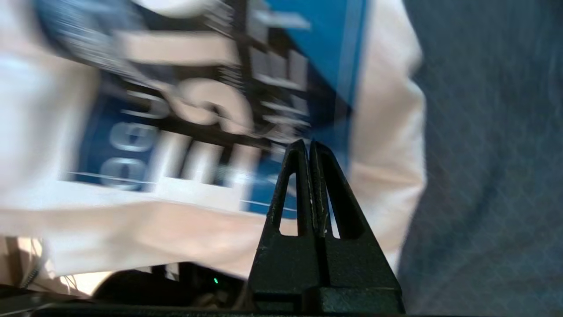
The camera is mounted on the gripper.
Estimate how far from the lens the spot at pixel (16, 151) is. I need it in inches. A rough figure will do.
6 inches.

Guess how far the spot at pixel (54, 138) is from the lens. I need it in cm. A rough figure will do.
15 centimeters.

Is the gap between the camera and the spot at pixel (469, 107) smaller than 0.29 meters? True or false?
True.

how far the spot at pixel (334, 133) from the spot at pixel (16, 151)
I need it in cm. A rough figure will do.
17 centimeters.

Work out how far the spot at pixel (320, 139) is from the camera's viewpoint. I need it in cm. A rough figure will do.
13 centimeters.

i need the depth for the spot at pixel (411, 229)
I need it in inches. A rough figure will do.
6 inches.

